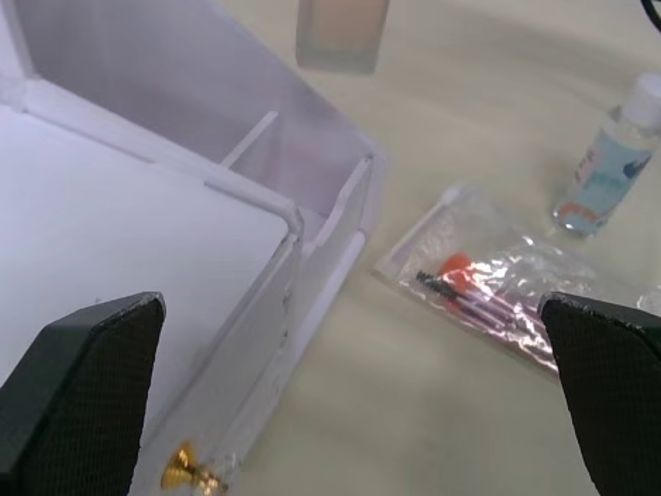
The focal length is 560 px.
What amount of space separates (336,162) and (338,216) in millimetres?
31

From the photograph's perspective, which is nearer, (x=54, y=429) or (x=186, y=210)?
(x=54, y=429)

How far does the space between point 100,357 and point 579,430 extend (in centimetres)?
7.4

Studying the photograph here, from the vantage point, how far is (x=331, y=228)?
0.281 m

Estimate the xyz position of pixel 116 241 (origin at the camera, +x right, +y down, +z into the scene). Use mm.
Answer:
(-64, -2, 162)

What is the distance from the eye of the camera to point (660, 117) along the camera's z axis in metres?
0.314

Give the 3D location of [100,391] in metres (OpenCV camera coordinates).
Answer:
(-0.030, 0.019, 0.070)

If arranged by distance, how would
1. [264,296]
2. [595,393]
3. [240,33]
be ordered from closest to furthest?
[595,393] < [264,296] < [240,33]

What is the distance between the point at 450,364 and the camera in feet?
1.027

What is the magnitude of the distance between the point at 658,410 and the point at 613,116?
30.6 cm

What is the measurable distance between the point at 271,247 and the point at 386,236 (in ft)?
0.696

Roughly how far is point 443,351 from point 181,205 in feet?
0.640

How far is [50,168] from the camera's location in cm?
18.2

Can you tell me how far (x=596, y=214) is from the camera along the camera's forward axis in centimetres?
35.8

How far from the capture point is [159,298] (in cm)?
10.0

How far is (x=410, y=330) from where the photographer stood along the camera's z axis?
0.325 metres

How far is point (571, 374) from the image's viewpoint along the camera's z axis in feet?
0.305

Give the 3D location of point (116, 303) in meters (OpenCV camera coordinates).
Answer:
(-0.037, 0.009, 0.093)

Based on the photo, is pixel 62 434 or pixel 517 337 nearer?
pixel 62 434

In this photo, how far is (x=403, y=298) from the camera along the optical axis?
0.340 meters

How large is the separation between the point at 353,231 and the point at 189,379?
205 mm

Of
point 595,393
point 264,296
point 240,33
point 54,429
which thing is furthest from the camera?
point 240,33
